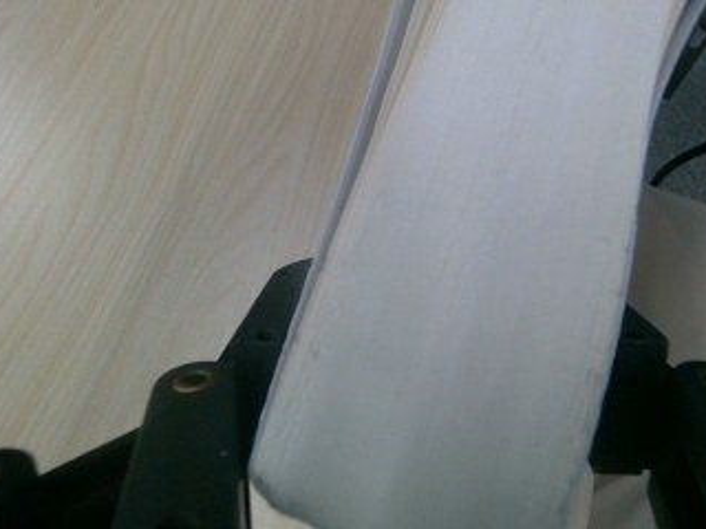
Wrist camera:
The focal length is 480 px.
Q: Straight-line distance, the spot at (182, 494) to the spot at (270, 236), in cm?
A: roughly 27.3cm
Q: If I'm looking through this camera, how far away is the spot at (338, 104), in cm?
A: roughly 35.7cm
Q: Depth reading at the spot at (182, 494), in cm?
A: roughly 5.3cm
Q: Quick one: depth of the spot at (29, 263), in cm?
A: roughly 31.5cm
Q: Check if the spot at (12, 378) is closer to camera than the spot at (689, 210). Write 1 for yes and 0 for no.
A: 1
Q: I want to know how far the spot at (270, 236) is from the camera. Use cm.
A: roughly 32.0cm
Q: Checking: how far is the spot at (689, 210) from the spot at (12, 378), in cm?
A: roughly 51.0cm
